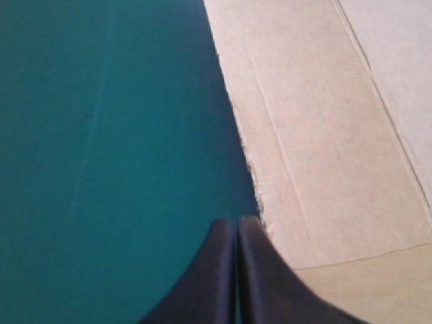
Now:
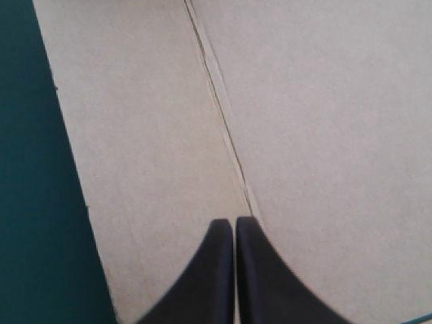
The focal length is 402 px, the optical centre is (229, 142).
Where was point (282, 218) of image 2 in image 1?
[416, 98]
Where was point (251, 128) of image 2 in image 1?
[376, 23]
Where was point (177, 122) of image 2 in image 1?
[301, 26]
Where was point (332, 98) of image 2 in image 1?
out of view
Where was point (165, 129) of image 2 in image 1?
[290, 32]
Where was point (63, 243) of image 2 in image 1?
[192, 126]
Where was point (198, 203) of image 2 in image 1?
[322, 89]
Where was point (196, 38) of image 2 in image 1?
out of view
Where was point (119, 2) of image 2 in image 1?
out of view
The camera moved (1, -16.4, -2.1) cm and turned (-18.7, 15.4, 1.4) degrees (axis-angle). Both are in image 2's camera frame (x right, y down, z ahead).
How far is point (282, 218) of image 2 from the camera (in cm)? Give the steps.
Same point in image 1: (416, 98)
Lens distortion: small
Corrected for the turn = (416, 98) rotated by (18.7, -15.4, -1.4) degrees = (304, -39)
Parallax in y = -39 - 218 = -257 px
Pixels from centre = -39 - 142 = -181 px
Depth = (focal length * move down - pixels from centre * move ahead) / parallax = (402 * (-16.4) - (-181) * (-2.1)) / (-257) = (-6592.8 - 380.1) / (-257) = -6972.9 / (-257) = 27.1 cm
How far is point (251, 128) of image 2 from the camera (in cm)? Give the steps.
Same point in image 1: (376, 23)
Lens distortion: small
Corrected for the turn = (376, 23) rotated by (18.7, -15.4, -1.4) degrees = (270, -131)
Parallax in y = -131 - 128 = -259 px
Pixels from centre = -131 - 142 = -273 px
Depth = (focal length * move down - pixels from centre * move ahead) / parallax = (402 * (-16.4) - (-273) * (-2.1)) / (-259) = (-6592.8 - 573.3) / (-259) = -7166.1 / (-259) = 27.7 cm
